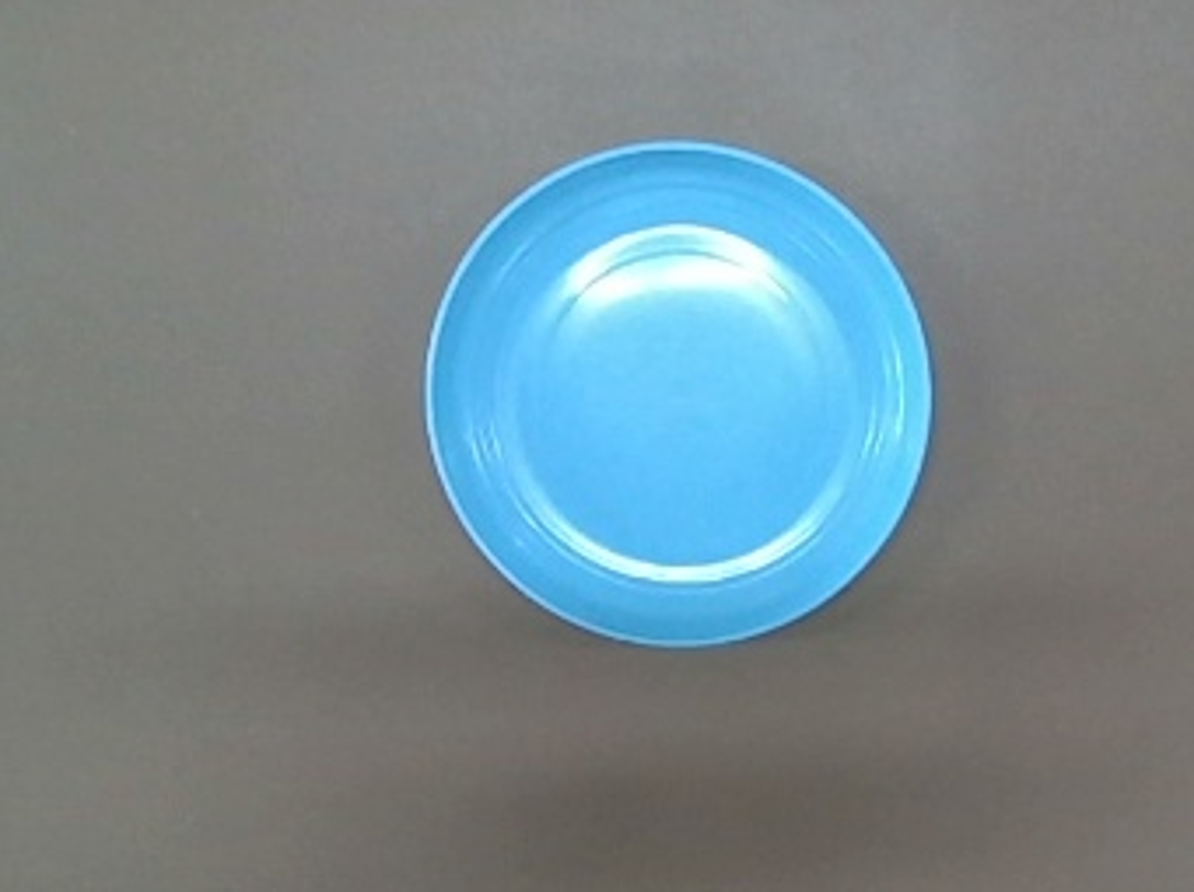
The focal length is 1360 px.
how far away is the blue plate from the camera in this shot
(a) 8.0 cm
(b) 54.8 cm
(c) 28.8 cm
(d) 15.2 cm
(b)

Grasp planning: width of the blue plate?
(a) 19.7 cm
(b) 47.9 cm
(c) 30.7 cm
(a)

